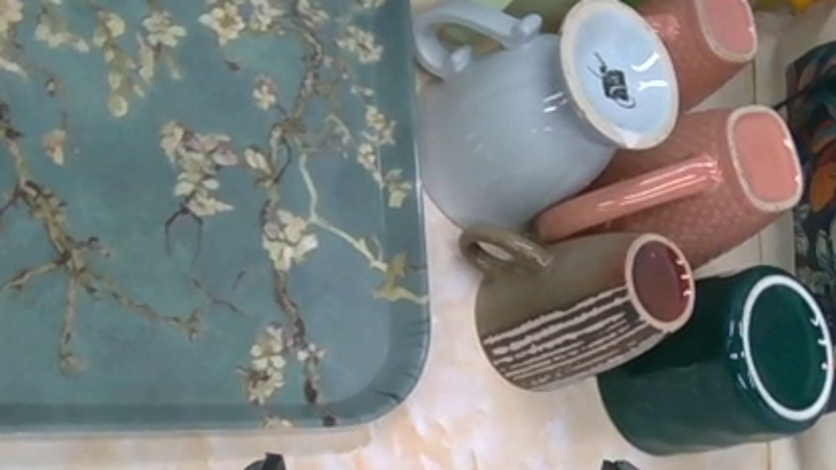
Suppose two copies of the mug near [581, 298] slid sideways at the same speed in opposite directions. Which way, left or right, is the one that exits the photo first going? Answer: right
Would a gripper entering from the right border of the photo reach the mug sooner than one entering from the left border? Answer: yes
